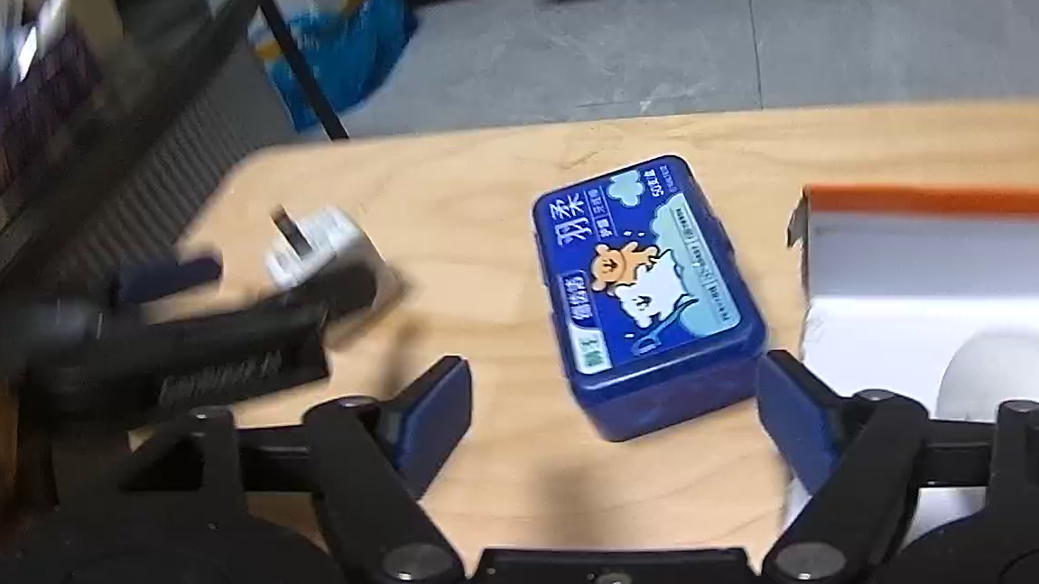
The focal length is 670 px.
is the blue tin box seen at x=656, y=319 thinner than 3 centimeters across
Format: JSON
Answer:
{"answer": false}
